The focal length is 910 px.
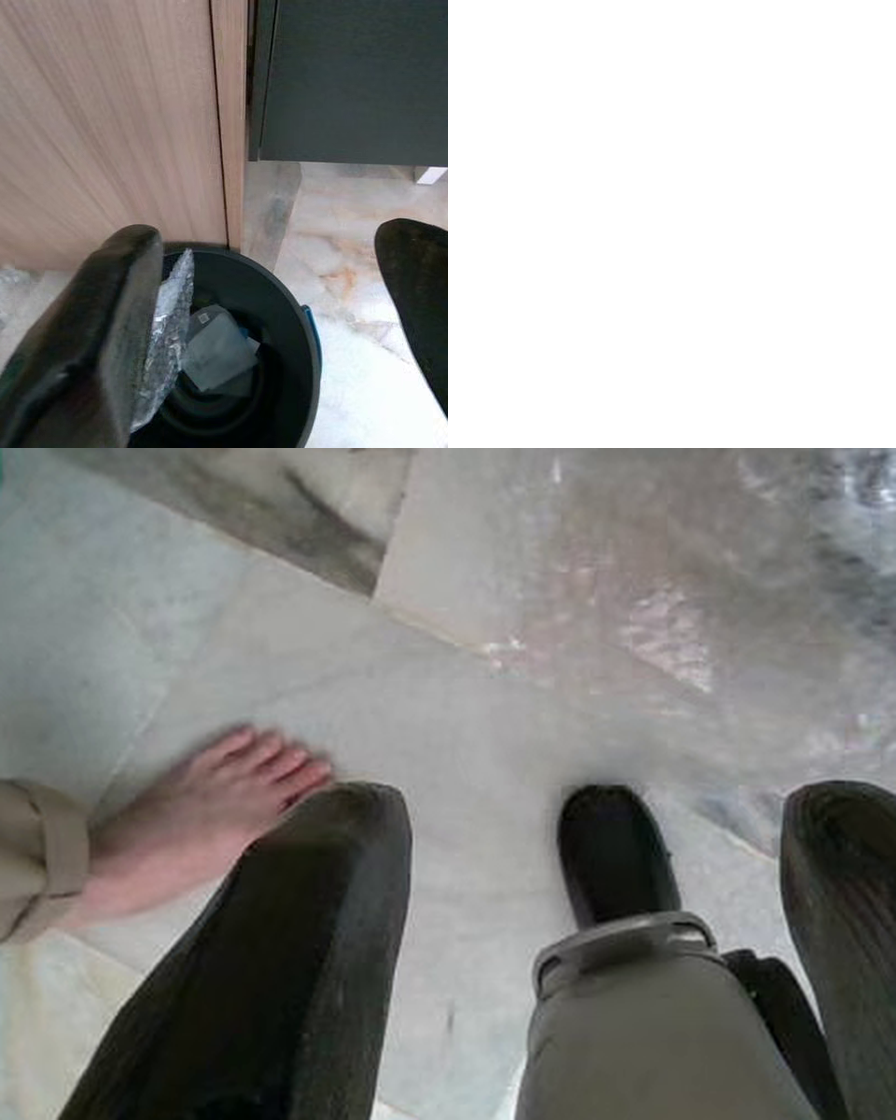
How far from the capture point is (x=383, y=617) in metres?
0.641

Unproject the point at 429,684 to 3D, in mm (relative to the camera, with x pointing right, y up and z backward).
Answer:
(-14, 72, -636)

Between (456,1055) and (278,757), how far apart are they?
0.246 metres

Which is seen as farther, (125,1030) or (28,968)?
(28,968)

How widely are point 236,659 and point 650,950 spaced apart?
47.8cm

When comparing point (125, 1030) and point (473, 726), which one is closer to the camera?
point (125, 1030)

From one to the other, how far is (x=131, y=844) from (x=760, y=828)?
428mm

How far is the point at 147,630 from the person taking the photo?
0.681 m

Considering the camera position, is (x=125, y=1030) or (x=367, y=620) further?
(x=367, y=620)

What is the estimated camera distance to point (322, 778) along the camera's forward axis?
0.655 metres

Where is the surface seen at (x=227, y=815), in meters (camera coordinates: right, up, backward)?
(-0.154, -0.021, -0.643)

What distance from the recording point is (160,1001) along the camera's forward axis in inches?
2.59

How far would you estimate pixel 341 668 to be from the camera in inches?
25.60

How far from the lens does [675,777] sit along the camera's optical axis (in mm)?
600

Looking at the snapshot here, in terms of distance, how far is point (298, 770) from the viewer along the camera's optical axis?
65.3 centimetres

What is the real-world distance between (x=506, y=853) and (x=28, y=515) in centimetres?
44.3

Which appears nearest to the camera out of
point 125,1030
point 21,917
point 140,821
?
point 125,1030

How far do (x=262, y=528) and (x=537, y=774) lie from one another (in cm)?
26.9

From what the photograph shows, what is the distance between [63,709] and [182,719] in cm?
9.9

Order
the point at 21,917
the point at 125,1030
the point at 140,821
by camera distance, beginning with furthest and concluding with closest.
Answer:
the point at 140,821
the point at 21,917
the point at 125,1030

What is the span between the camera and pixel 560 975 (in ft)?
0.898

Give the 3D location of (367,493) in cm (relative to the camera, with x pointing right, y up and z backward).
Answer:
(-5.8, 20.9, -63.8)

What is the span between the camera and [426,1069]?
25.44 inches
